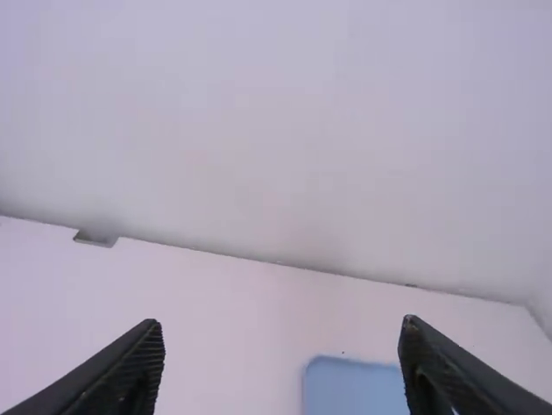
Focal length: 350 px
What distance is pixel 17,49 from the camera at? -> 457 mm
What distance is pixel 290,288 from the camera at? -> 570 mm
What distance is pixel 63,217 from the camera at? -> 596 mm
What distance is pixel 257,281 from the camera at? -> 568 mm
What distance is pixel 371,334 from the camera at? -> 522 mm
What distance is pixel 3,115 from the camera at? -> 505 mm
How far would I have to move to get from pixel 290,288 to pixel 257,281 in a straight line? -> 56 mm
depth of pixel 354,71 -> 458 mm
